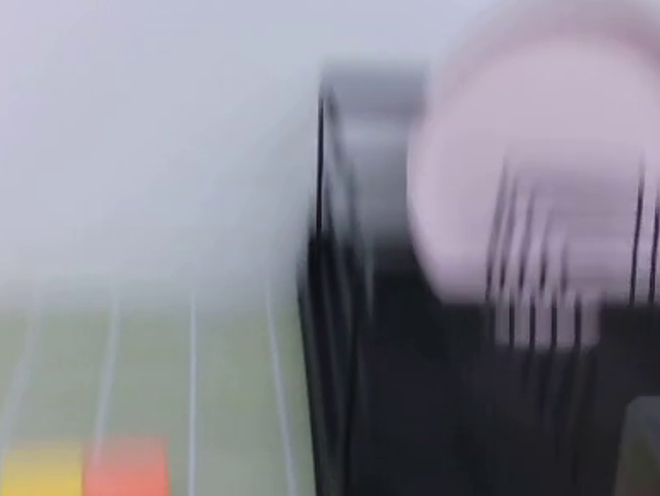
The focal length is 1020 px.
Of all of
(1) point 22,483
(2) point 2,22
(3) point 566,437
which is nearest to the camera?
(1) point 22,483

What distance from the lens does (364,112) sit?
0.671 meters

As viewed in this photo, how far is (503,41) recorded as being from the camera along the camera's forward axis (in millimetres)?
579

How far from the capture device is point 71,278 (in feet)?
2.281

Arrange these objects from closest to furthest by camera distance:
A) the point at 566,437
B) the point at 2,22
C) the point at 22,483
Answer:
the point at 22,483
the point at 566,437
the point at 2,22

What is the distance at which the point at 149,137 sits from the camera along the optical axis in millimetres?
662

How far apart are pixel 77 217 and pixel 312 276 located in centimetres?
16.3

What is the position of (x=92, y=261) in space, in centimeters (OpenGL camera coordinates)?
(-16.2, -0.9, -69.1)

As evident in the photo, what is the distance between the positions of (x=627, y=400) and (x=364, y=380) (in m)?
0.182

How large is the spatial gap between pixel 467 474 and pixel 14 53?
1.244ft

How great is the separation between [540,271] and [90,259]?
0.297 meters

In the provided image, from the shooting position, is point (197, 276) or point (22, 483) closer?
point (22, 483)

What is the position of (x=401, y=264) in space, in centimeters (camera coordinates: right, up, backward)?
(4.9, -1.1, -69.4)

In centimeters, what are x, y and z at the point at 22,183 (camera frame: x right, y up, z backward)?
(-20.2, 4.2, -66.5)

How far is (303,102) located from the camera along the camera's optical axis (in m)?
0.664

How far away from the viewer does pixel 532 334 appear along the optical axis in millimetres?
618

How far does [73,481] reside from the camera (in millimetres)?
445

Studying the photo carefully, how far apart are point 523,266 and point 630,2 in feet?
0.618

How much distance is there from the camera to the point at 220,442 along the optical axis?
544mm

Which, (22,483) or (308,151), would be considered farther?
(308,151)

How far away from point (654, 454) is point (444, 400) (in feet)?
1.487

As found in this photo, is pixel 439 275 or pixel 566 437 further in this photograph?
pixel 439 275

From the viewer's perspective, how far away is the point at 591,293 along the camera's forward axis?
64.3 centimetres
